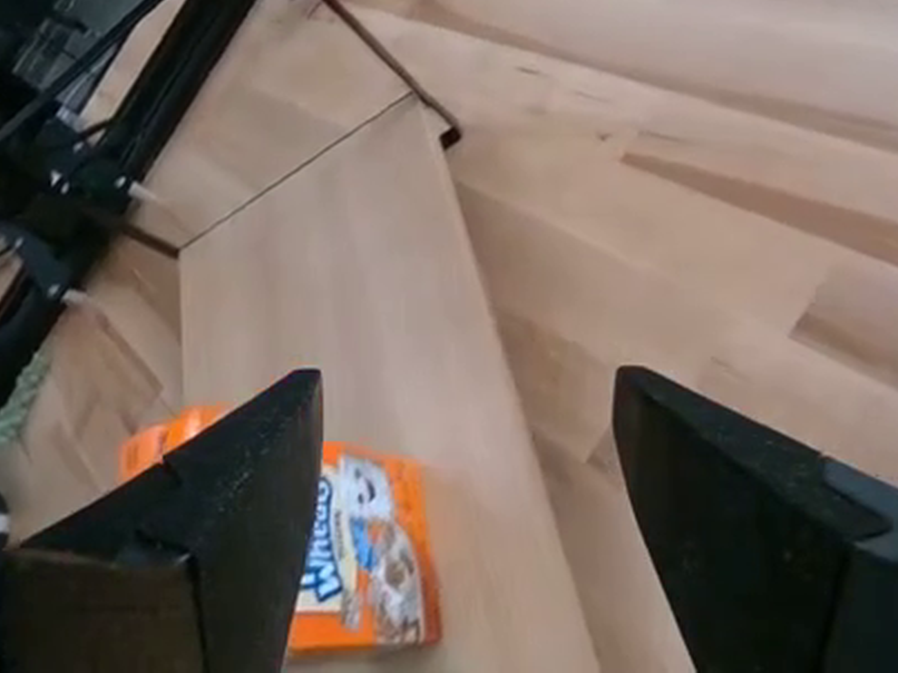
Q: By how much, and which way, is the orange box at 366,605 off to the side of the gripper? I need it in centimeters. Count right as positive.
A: -2.6
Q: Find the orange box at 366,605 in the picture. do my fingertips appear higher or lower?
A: higher
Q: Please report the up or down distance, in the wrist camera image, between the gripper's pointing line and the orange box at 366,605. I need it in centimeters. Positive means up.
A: -14.2
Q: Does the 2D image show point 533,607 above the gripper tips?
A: no
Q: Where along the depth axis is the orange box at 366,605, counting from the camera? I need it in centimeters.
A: 25.3
